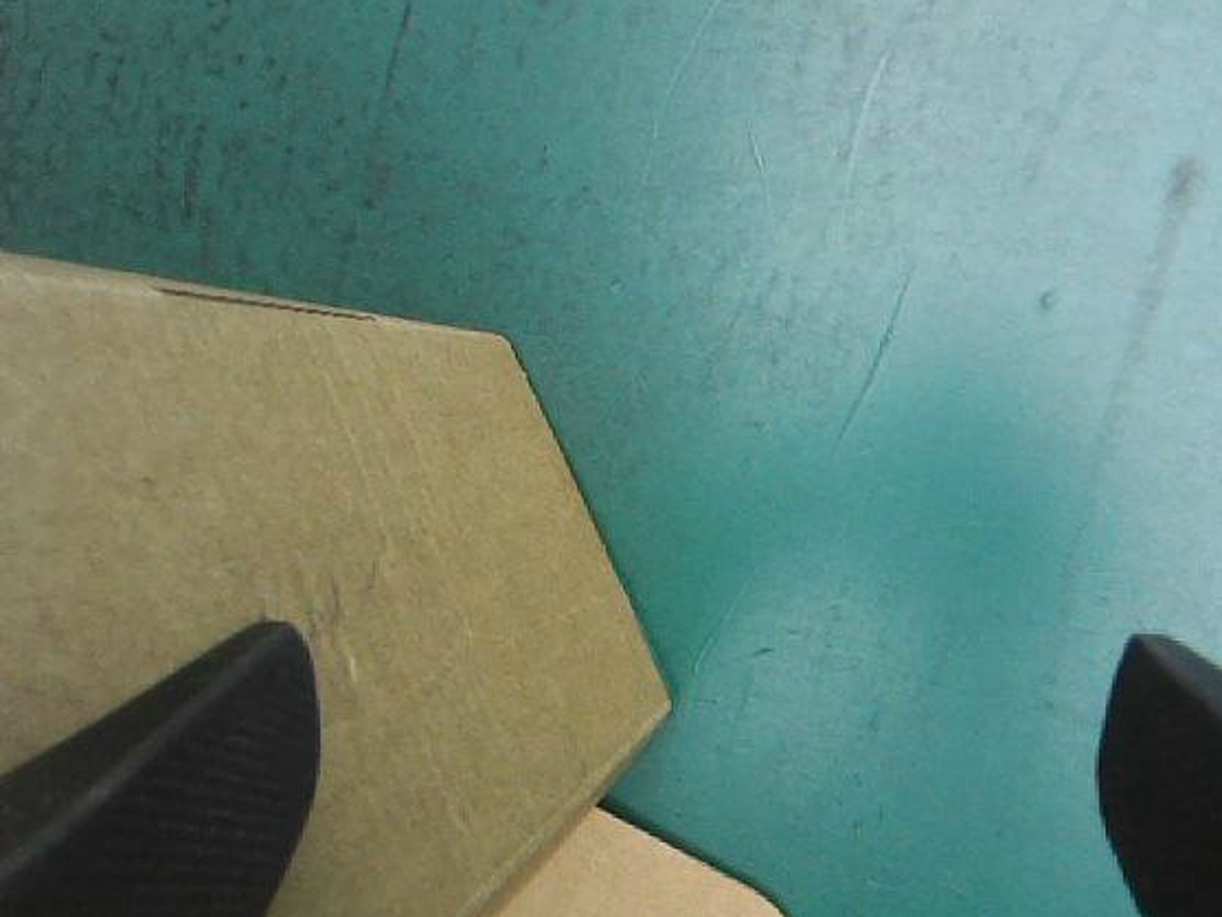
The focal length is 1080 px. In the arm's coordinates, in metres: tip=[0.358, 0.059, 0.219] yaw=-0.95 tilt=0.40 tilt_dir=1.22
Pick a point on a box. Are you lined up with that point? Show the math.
Box: at (286, 472)
Where the gripper would land: (840, 537)
Gap right in the image: about -0.065 m
Gap up in the image: about 0.022 m
Image right, in the arm's axes = (cos(yaw), sin(yaw)) = (cos(-0.95), sin(-0.95)) = (0.582, -0.813)
Image up, in the arm's axes = (-sin(yaw), cos(yaw)) = (0.813, 0.582)
Move = gap right * image right + gap up * image up = -0.065 * (0.582, -0.813) + 0.022 * (0.813, 0.582) = (-0.020, 0.066) m
Target = tip + move = (0.358, 0.059) + (-0.020, 0.066) = (0.338, 0.125) m
Length of the move = sqrt((-0.020)^2 + 0.066^2) = 0.069 m
Lined up (within 0.02 m)? 0.069 >= 0.02, so no
